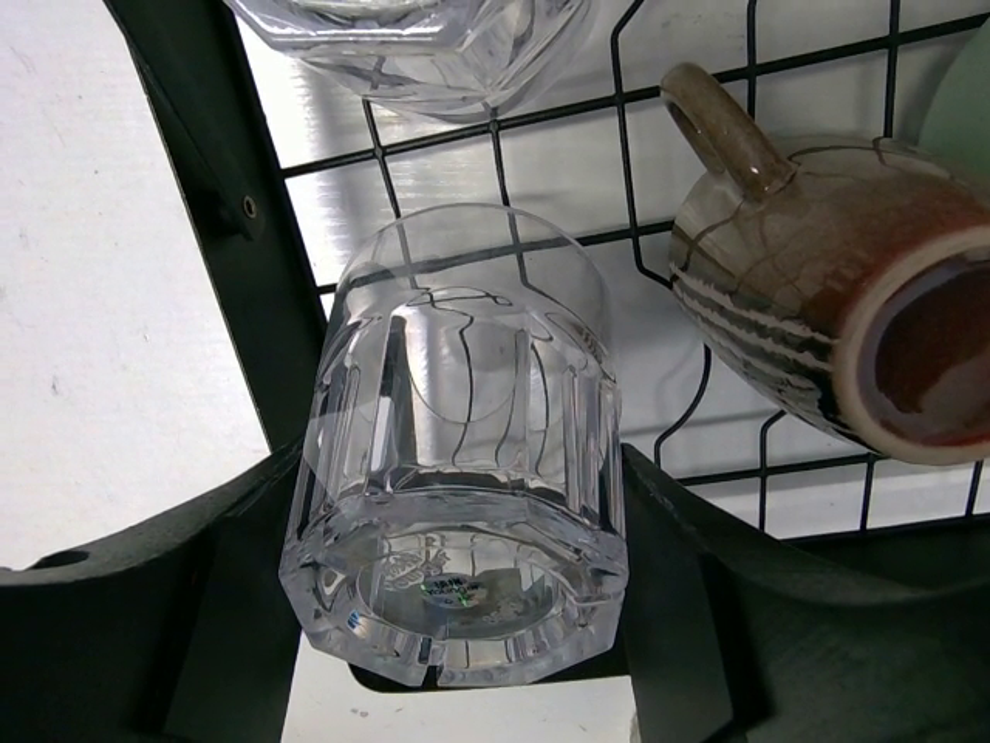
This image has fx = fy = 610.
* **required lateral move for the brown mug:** right
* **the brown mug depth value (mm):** 105
